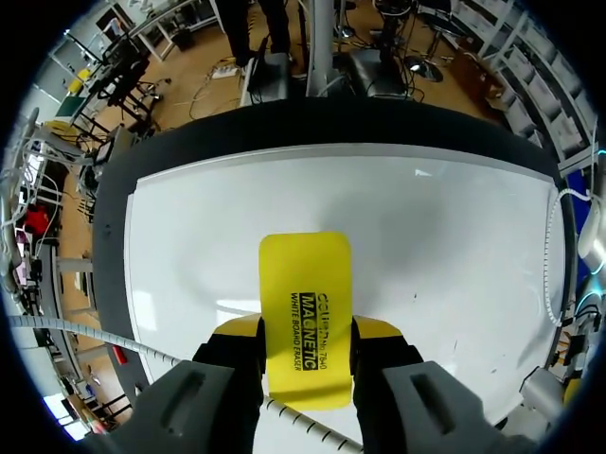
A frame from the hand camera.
Which of these two is further from the camera: the eraser @ (305, 317), pixel (184, 211)?
=> pixel (184, 211)
Any idea how far the eraser @ (305, 317) is from the white board @ (189, 246)? Use cm. Round it. Number only.
=> 17
What's the 3D distance pixel (286, 79) to pixel (325, 302)? Use cm. Round it. Number only.
=> 104
What distance is pixel (216, 171) from the camera at? Use cm. Round it. Number only.
=> 21
Distance of the white board @ (189, 246) from camera < 42 centimetres?
=> Yes.
Let me know the depth of pixel (277, 219). Use cm. Round it. Number only.
=> 20
i need the depth for pixel (389, 230)
Use cm. Round it. Number only.
=> 19
Could you check if pixel (289, 245) is closer to the camera than 20 centimetres?
=> Yes.
